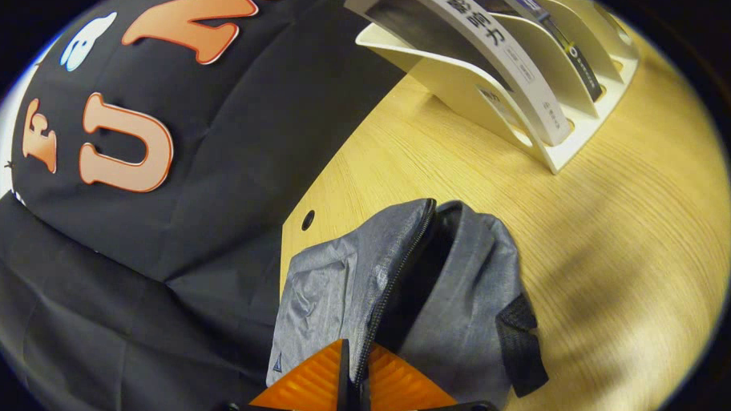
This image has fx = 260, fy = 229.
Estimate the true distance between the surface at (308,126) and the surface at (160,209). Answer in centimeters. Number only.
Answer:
53.1
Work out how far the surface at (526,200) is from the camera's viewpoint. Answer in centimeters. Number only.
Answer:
22.2
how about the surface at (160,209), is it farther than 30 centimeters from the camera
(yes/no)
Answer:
Yes
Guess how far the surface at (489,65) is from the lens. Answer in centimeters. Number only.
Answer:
17.6
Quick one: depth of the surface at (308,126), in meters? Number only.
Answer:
0.621
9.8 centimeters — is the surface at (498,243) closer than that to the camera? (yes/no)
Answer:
No
